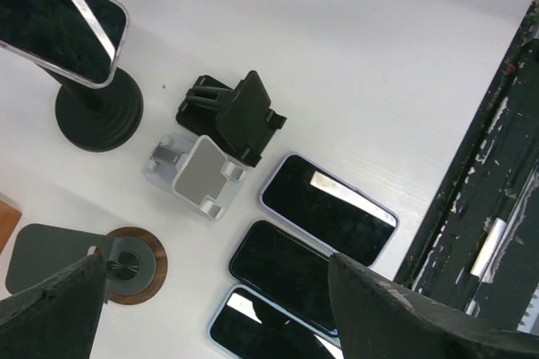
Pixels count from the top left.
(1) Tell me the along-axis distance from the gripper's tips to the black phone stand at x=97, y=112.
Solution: Approx. 31.3 centimeters.
